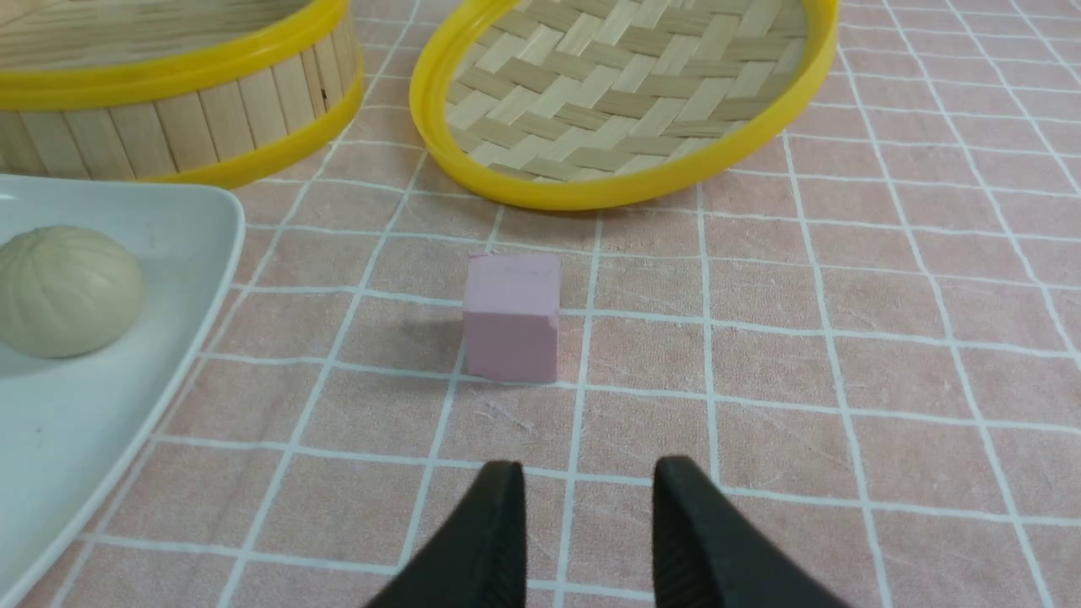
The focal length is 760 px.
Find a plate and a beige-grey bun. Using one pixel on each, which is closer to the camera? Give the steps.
Plate: pixel (194, 254), depth ≈ 32.6 cm
Beige-grey bun: pixel (66, 290), depth ≈ 26.9 cm
Compare the depths: 26.9 < 32.6
Closer: beige-grey bun
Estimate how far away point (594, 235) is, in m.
0.356
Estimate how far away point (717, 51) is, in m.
0.396
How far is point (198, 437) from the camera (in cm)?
26.9
